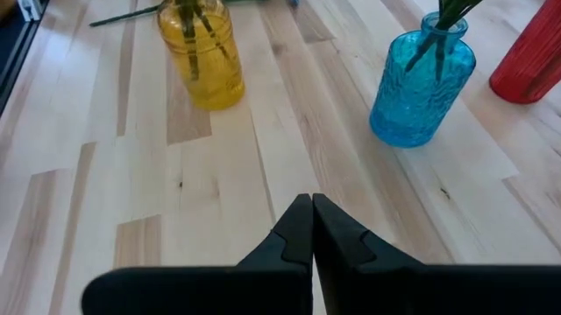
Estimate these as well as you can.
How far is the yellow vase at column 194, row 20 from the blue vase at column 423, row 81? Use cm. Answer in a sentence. The real-world distance between the yellow vase at column 194, row 20 and the blue vase at column 423, row 81 is approximately 19.4 centimetres.
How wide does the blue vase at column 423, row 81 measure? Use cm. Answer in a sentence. The width across the blue vase at column 423, row 81 works out to 6.2 centimetres.
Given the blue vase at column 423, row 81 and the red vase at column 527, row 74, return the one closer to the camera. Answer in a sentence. Looking at the blue vase at column 423, row 81 and the red vase at column 527, row 74, the camera sits closer to the blue vase.
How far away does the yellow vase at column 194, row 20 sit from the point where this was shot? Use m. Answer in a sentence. The distance between the lens and the yellow vase at column 194, row 20 is 0.240 metres.
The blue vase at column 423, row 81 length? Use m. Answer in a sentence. Along its longest axis, the blue vase at column 423, row 81 measures 0.105 metres.
